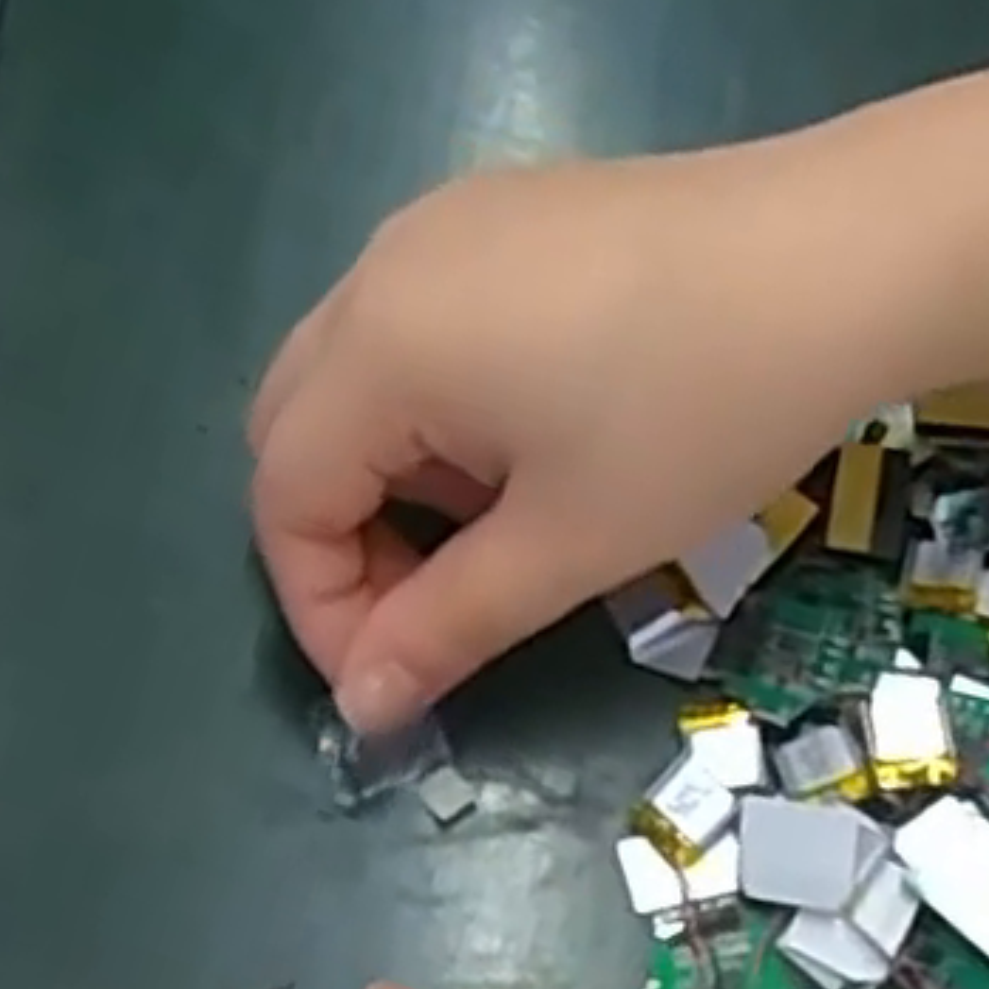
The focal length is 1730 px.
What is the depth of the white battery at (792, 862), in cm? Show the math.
Edges: (739, 855), (858, 855)
Actual span ≈ 2.1 cm
Span in the image = 858 − 739 = 119 px
Distance = focal length × actual span ÷ span in the image = 1730 × 2.1 ÷ 119 = 30.5 cm
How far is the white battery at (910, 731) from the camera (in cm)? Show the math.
Edges: (907, 671), (907, 790)
Actual span ≈ 2.2 cm
Span in the image = 790 − 671 = 119 px
Distance = focal length × actual span ÷ span in the image = 1730 × 2.2 ÷ 119 = 32.0 cm
